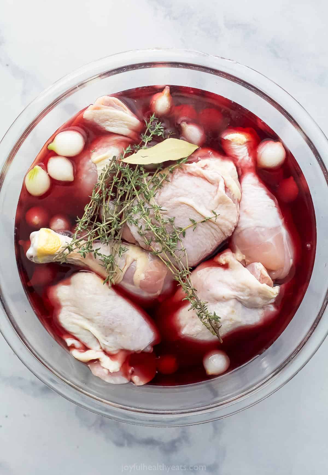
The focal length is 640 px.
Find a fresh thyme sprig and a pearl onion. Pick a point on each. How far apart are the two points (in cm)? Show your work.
Fresh thyme sprig: pixel (141, 213), depth ≈ 51.6 cm
Pearl onion: pixel (67, 143), depth ≈ 55.1 cm
Difference across the image ≈ 8.9 cm
Depth difference = 55.1 - 51.6 = 3.5 cm
Distance = √(difference across the image² + depth difference²) = √(8.9² + 3.5²) = 9.6 cm
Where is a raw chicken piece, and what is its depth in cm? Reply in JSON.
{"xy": [127, 272], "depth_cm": 53.9}
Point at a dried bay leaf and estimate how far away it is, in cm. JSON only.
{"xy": [162, 152], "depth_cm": 52.1}
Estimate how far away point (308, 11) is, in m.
0.627
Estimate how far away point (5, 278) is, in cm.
58.6
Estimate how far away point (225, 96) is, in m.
0.587
